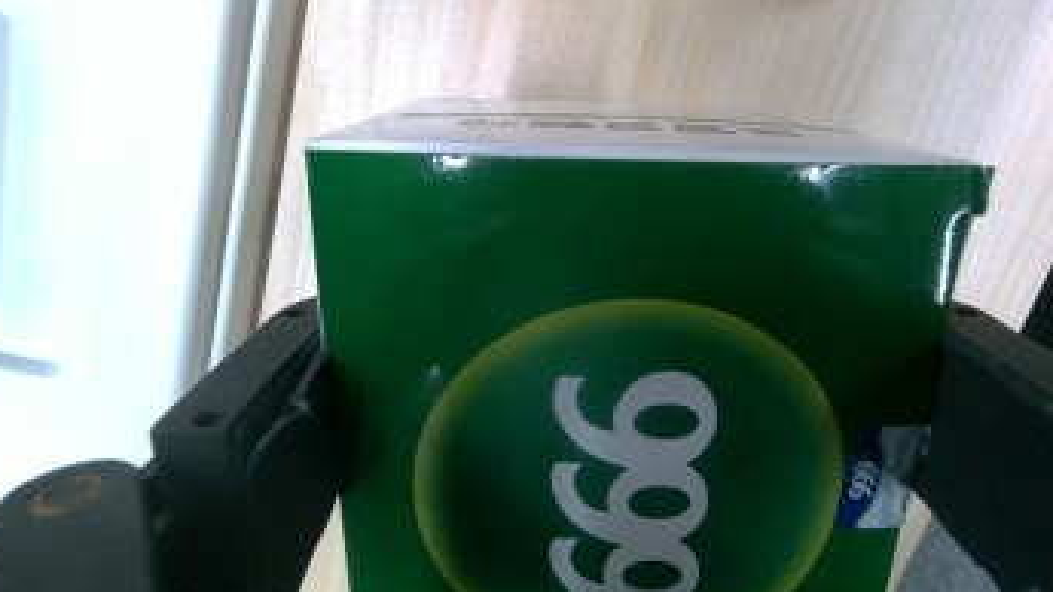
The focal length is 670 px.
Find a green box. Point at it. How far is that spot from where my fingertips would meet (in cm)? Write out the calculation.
Where the fingertips would meet: pixel (609, 328), depth ≈ 11.4 cm
Green box: pixel (636, 291), depth ≈ 7.5 cm
Ahead = object depth - fingertip depth = 7.5 - 11.4 = -3.9 cm
Right of the fingertips ≈ 0.0 cm
Down from the fingertips ≈ -0.7 cm
Distance = √(ahead² + right² + down²) = √((-3.9)² + 0.0² + (-0.7)²) = 4.0 cm
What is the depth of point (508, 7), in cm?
18.5
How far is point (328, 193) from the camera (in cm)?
7.2
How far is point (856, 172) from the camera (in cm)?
7.1
